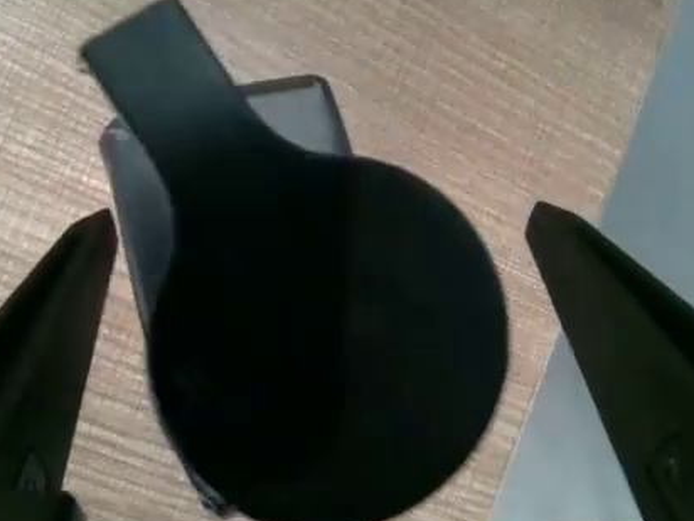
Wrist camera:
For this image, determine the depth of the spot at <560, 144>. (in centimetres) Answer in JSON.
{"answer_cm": 22.0}
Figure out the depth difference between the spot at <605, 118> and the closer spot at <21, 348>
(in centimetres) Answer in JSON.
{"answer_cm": 14.6}
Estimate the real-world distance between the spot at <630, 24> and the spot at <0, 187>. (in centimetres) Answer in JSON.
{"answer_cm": 23.4}
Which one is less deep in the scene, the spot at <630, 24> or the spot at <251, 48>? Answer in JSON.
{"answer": "spot at <251, 48>"}
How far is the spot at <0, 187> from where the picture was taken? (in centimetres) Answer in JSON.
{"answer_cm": 15.8}
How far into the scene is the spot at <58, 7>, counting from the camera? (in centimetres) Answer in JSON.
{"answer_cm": 16.2}
